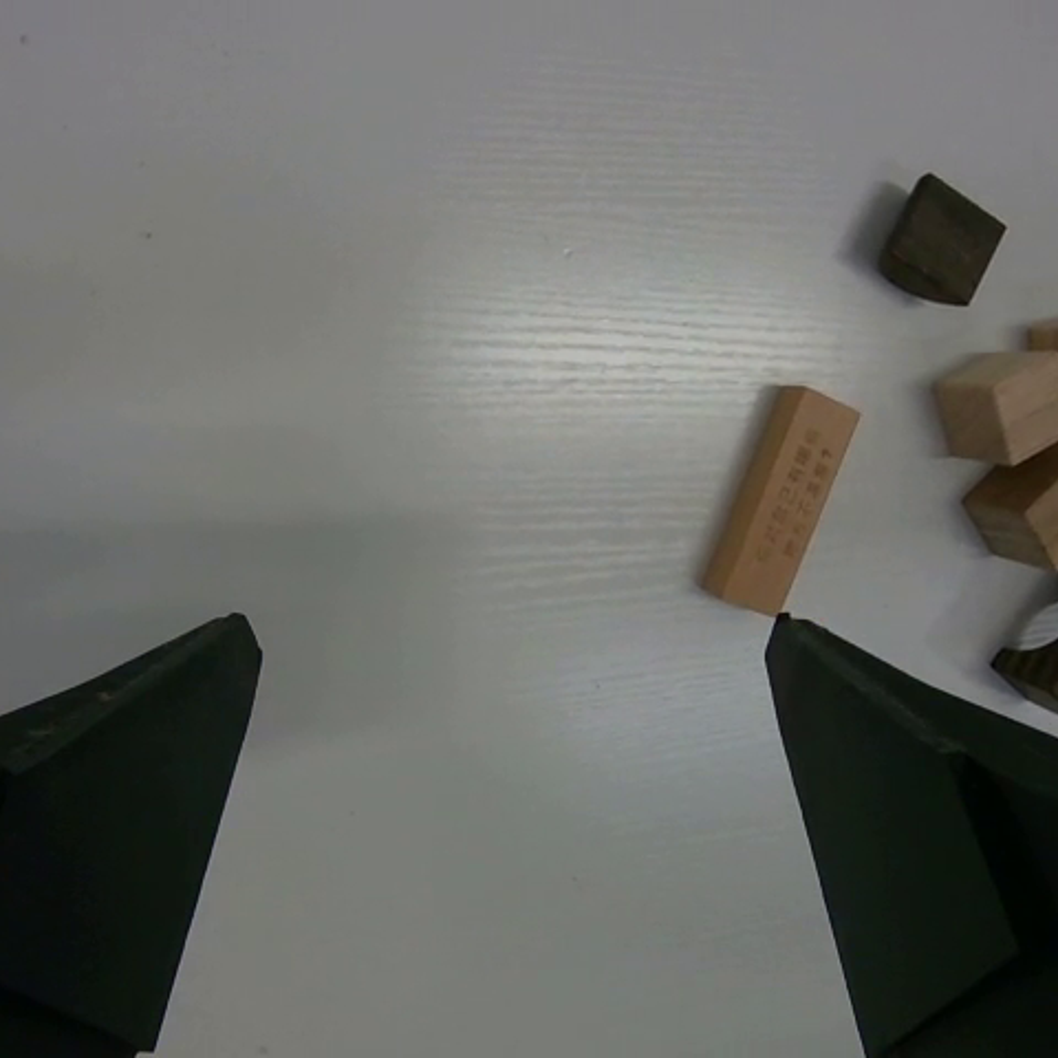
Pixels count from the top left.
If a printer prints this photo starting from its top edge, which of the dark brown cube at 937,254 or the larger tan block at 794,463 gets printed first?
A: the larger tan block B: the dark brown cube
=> B
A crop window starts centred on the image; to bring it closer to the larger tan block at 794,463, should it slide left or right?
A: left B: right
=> B
